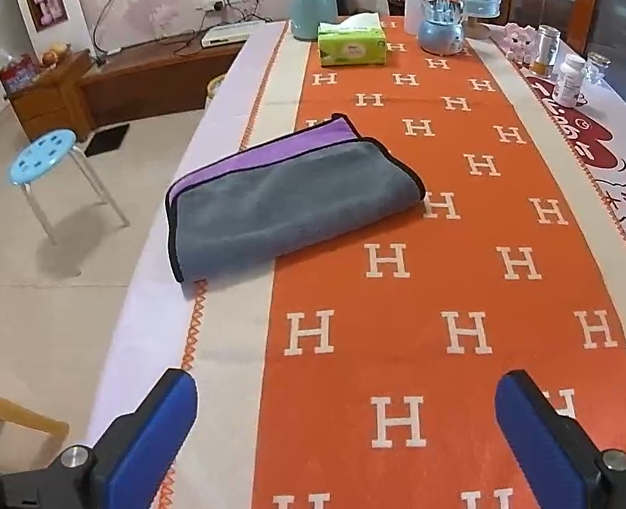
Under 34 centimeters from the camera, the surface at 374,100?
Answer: No
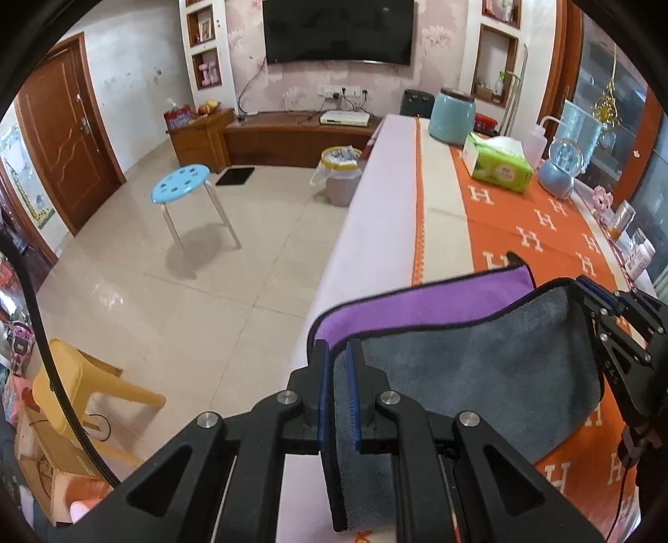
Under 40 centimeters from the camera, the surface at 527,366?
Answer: Yes
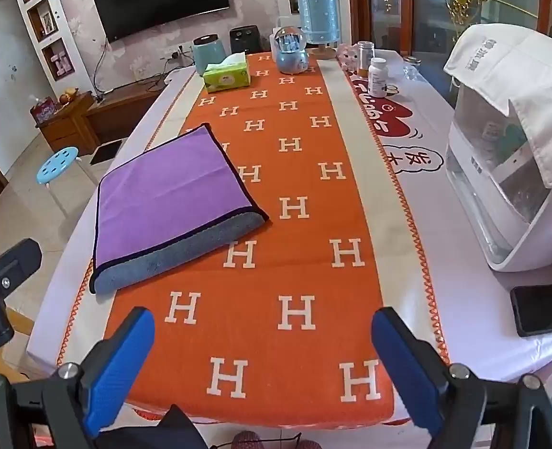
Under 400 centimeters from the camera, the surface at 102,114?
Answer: Yes
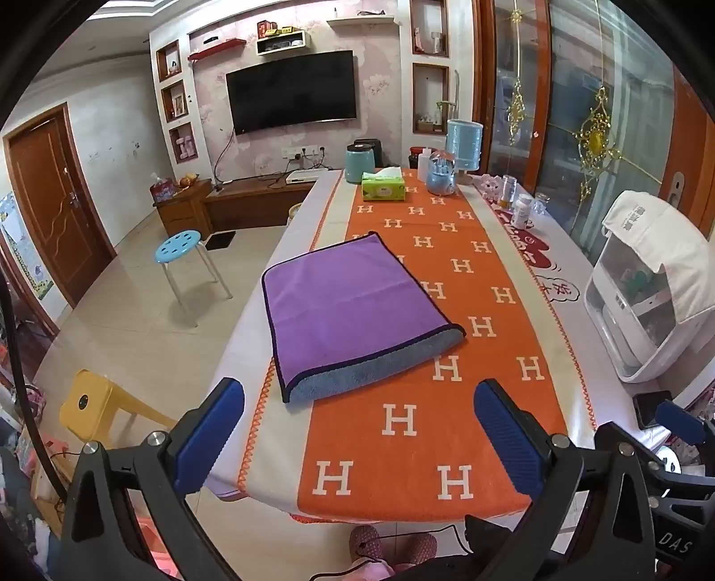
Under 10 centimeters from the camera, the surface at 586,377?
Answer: No
